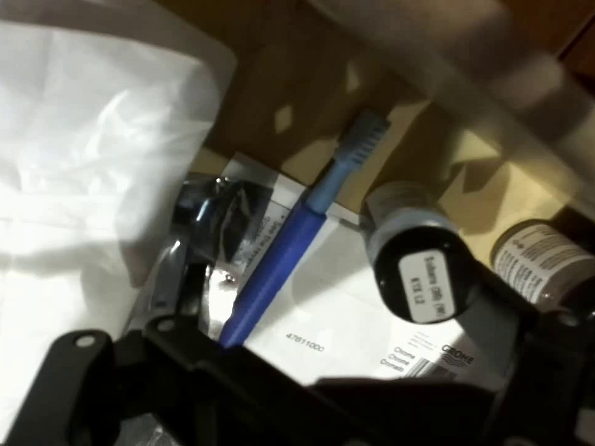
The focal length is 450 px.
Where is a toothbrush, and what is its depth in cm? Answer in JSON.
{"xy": [278, 266], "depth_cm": 17.3}
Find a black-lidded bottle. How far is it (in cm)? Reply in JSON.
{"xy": [412, 247], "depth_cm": 14.2}
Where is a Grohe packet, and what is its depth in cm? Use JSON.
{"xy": [339, 304], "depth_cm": 20.1}
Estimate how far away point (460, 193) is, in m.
0.187
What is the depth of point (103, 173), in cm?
11.7
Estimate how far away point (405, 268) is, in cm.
14.3
